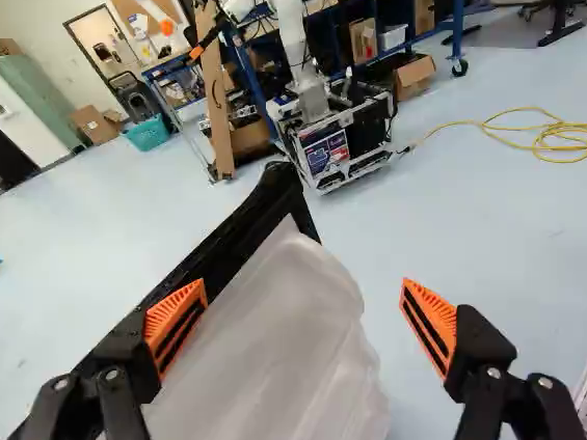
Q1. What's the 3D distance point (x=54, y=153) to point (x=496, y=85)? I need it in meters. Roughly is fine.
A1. 7.3 m.

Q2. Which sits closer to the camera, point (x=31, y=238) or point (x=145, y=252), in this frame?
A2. Point (x=145, y=252).

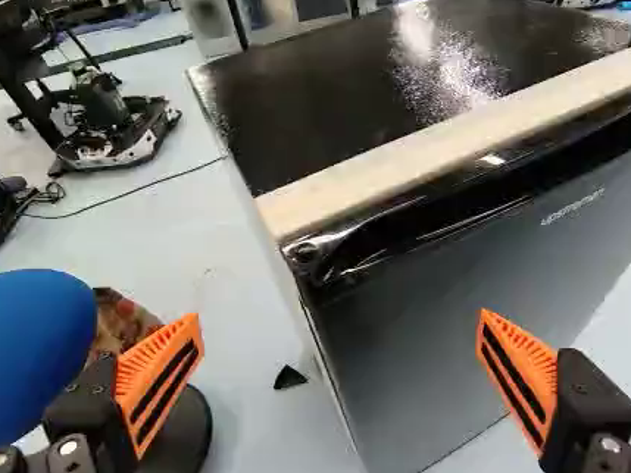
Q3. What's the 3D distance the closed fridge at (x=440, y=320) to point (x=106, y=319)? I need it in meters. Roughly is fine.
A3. 0.9 m.

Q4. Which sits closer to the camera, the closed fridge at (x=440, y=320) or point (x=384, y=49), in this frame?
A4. The closed fridge at (x=440, y=320).

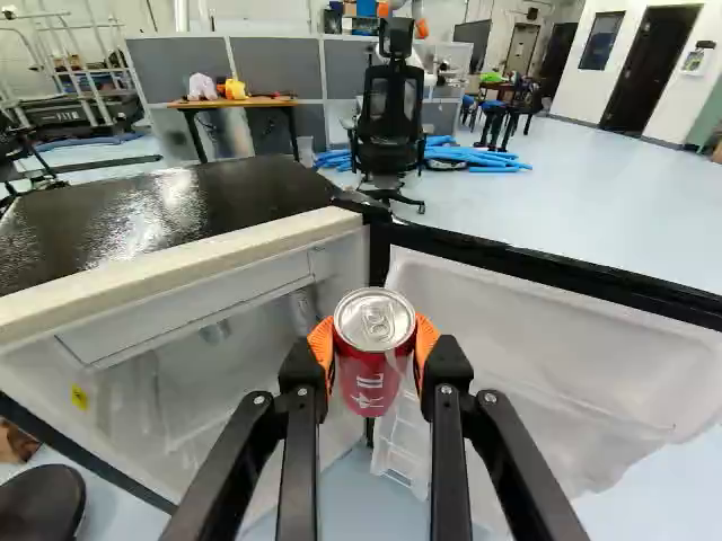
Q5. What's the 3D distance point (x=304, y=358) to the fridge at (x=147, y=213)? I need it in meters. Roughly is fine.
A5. 0.4 m.

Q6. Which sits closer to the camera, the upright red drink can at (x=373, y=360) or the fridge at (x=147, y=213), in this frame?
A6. The upright red drink can.

